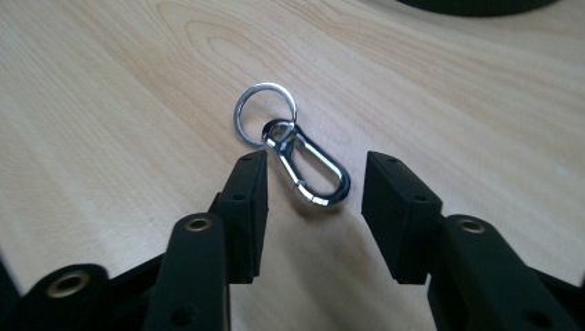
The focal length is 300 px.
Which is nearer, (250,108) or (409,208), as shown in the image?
(409,208)

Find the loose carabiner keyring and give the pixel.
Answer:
(300, 153)

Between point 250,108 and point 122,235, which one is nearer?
point 122,235

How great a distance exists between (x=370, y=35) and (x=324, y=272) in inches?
5.05

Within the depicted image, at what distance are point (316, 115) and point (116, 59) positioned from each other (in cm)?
12.1

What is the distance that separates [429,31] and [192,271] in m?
0.171

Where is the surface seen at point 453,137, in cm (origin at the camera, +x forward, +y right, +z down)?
(13.3, 7.2, -1.3)

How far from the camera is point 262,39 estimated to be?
169 millimetres

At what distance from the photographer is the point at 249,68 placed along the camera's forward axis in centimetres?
16.0

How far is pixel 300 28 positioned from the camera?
17.1cm

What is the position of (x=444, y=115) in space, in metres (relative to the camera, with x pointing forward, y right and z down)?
(0.138, 0.071, -0.024)

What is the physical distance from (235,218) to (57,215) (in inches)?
4.03

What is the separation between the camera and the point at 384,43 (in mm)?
161

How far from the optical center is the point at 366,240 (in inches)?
4.53

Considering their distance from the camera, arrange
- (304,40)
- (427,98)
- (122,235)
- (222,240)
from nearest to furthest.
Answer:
(222,240) → (122,235) → (427,98) → (304,40)

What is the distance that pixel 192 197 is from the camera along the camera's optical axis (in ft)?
0.421

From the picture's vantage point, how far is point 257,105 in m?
0.148

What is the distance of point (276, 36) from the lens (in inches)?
6.67
